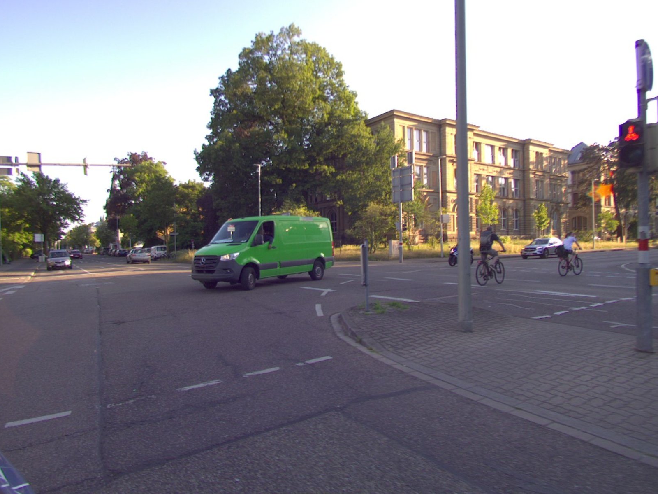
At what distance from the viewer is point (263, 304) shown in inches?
381

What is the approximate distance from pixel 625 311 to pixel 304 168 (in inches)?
1687

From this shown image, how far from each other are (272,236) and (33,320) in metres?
7.25

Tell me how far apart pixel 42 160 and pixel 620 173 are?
3228 inches

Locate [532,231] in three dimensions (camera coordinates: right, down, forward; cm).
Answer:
(3108, -231, 6414)

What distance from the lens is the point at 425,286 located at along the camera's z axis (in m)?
12.6

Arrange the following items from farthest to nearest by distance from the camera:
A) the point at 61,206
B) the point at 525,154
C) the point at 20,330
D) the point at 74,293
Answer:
the point at 525,154 > the point at 61,206 > the point at 74,293 > the point at 20,330

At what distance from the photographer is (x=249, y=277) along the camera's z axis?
12.4 m

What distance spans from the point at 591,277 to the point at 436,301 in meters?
10.2

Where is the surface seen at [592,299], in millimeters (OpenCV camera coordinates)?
(5876, 1142, 9412)

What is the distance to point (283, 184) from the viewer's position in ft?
154

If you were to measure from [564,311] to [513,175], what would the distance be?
60.9m

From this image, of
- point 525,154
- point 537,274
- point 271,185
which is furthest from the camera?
point 525,154

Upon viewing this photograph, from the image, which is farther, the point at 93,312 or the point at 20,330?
the point at 93,312

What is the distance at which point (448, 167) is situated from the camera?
52.8m

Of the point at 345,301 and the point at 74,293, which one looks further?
the point at 74,293

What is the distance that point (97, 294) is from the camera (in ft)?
42.2

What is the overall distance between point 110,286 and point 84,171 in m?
8.76

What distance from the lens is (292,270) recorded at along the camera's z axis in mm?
14158

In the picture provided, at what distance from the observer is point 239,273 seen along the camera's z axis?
477 inches

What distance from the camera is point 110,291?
13.5 metres

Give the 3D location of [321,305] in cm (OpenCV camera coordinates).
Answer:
(-17, 129, 933)

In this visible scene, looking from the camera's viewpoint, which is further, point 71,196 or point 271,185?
point 71,196
